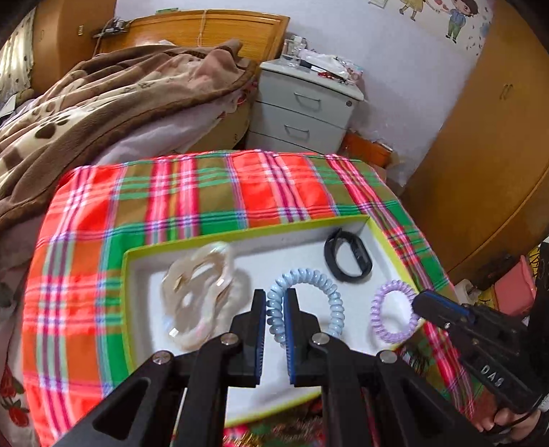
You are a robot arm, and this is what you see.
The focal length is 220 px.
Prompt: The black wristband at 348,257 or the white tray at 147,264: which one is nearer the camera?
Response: the white tray

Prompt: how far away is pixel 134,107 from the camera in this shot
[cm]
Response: approx. 39 centimeters

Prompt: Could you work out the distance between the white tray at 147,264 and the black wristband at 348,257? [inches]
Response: approx. 9 inches

